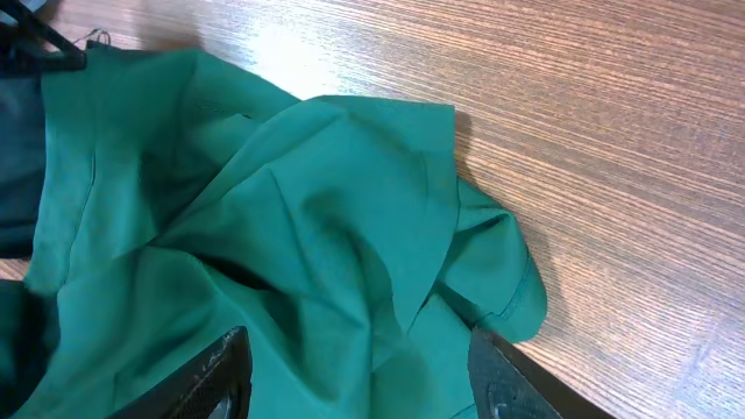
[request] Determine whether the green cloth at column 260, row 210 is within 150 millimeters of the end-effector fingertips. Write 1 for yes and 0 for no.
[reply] 0
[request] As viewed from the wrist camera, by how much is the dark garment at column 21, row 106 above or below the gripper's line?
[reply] 14 millimeters up
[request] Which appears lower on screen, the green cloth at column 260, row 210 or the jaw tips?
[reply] the jaw tips
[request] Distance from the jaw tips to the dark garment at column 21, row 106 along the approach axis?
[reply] 271 millimeters
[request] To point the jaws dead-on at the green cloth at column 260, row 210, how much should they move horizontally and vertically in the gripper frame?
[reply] 83 millimeters left, 48 millimeters down
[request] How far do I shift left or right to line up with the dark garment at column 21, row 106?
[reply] 315 millimeters left
